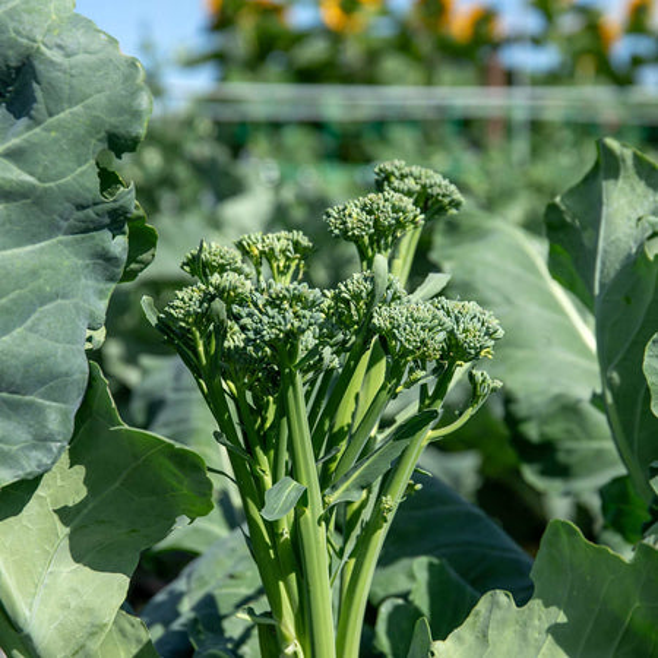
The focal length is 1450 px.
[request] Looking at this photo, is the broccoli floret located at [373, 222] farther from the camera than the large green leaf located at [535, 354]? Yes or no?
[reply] no
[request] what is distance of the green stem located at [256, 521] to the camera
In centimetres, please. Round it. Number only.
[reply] 58
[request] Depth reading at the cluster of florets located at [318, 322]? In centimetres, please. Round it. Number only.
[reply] 55
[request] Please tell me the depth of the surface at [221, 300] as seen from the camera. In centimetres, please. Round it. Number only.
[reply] 56
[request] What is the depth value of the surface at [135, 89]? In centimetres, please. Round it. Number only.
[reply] 57
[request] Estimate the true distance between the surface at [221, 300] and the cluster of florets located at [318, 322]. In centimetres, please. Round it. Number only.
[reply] 4
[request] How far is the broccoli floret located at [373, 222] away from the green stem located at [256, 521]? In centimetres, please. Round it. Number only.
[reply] 13
